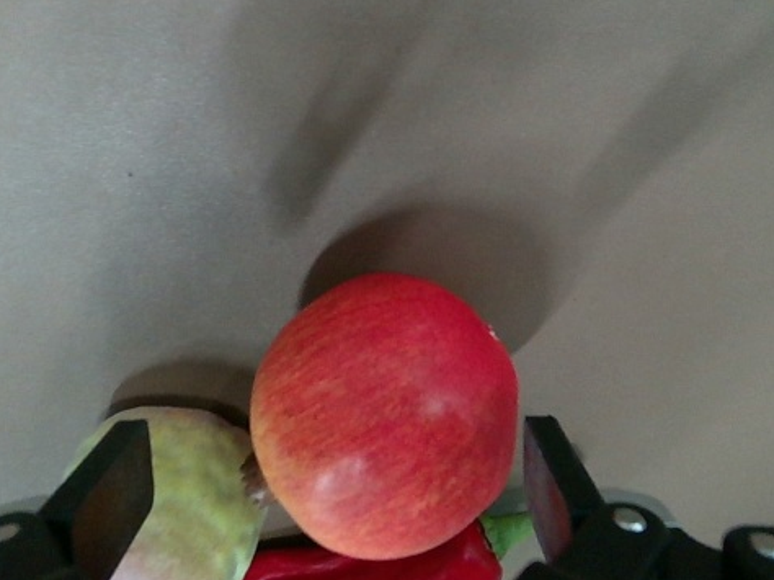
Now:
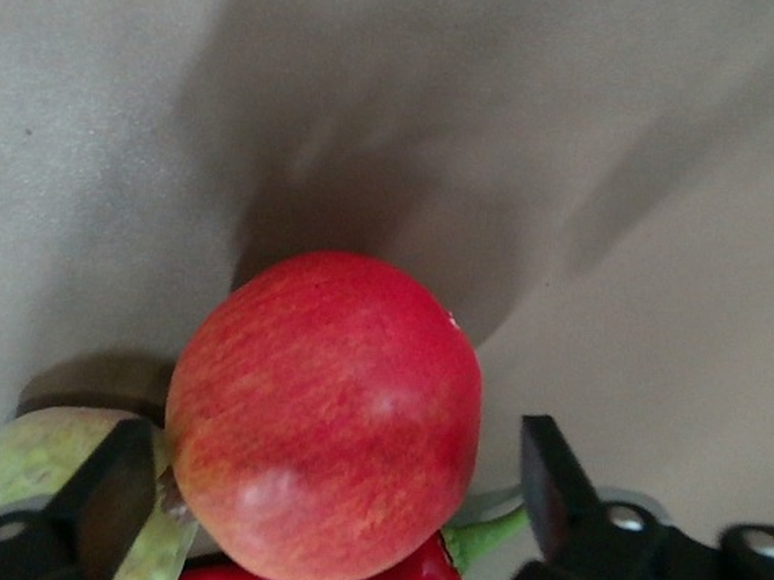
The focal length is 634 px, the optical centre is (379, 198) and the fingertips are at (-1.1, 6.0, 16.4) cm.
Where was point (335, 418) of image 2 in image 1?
[398, 416]
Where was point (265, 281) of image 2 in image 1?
[332, 300]
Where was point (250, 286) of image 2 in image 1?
[320, 304]
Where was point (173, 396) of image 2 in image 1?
[258, 397]
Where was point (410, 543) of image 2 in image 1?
[460, 522]
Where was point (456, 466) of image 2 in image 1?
[498, 457]
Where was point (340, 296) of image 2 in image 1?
[398, 314]
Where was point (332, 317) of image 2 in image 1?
[392, 332]
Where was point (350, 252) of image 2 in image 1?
[404, 274]
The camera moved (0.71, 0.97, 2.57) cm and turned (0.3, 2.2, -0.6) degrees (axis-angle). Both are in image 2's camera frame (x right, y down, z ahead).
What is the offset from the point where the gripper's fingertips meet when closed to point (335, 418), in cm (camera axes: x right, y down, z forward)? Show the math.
Same point in image 1: (398, 416)
Lens distortion: small
With the camera's turn undone = (398, 416) rotated by (-0.3, -2.2, 0.6) degrees = (371, 420)
Disparity in x = 371 - 335 = 36 px
Pixels from centre = 371 - 379 = -8 px
Depth = (focal length × move right - pixels from centre × move ahead) / disparity = (634 × 0.71 - (-8) × 2.57) / 36 = (450.14 - (-20.56)) / 36 = 470.7 / 36 = 13.1 cm
Right of the camera = (x - centre x) × depth / focal length = (335 - 379) × 13.1 / 634 = -0.9 cm
Down from the camera = (y - centre y) × depth / focal length = (418 - 198) × 13.1 / 634 = 4.5 cm
Offset = (right, down, depth) - fingertips = (-0.9, 4.5, 13.1) - (-1.1, 6.0, 16.4) = (0.2, -1.5, -3.3) cm
If I closed now, would that point be between the fingertips? maybe
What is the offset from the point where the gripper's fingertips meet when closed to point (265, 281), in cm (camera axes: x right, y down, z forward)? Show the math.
Same point in image 1: (332, 300)
Lens distortion: small
With the camera's turn undone = (332, 300) rotated by (-0.3, -2.2, 0.6) degrees = (306, 303)
Disparity in x = 306 - 265 = 41 px
Pixels from centre = 306 - 379 = -73 px
Depth = (focal length × move right - pixels from centre × move ahead) / disparity = (634 × 0.71 - (-73) × 2.57) / 41 = (450.14 - (-187.61)) / 41 = 637.75 / 41 = 15.6 cm
Right of the camera = (x - centre x) × depth / focal length = (265 - 379) × 15.6 / 634 = -2.8 cm
Down from the camera = (y - centre y) × depth / focal length = (281 - 198) × 15.6 / 634 = 2.0 cm
Offset = (right, down, depth) - fingertips = (-2.8, 2.0, 15.6) - (-1.1, 6.0, 16.4) = (-1.7, -4.0, -0.8) cm
If I closed now, would that point be between the fingertips? no
